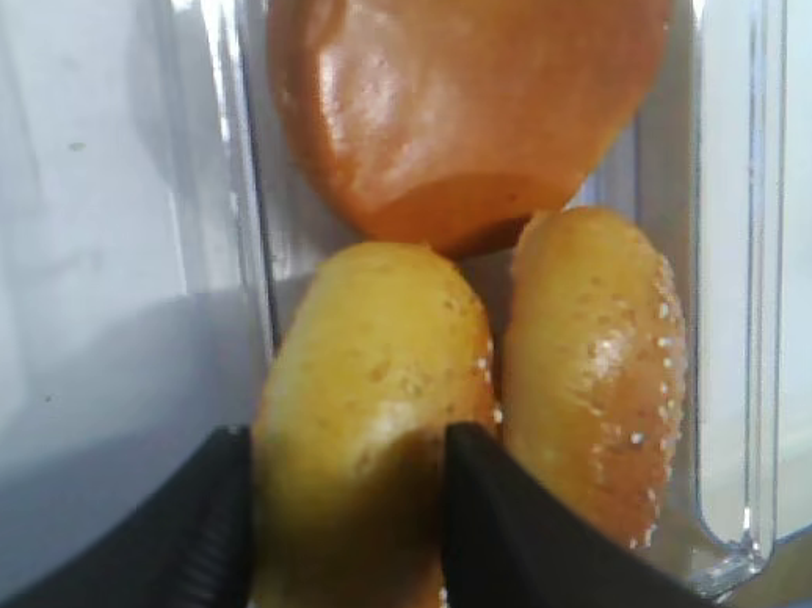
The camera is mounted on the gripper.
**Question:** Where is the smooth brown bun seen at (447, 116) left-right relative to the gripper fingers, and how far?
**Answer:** 2.2 cm right

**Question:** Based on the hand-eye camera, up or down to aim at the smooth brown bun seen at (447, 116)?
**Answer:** Up

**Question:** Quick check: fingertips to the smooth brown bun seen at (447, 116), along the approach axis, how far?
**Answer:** About 6.4 cm

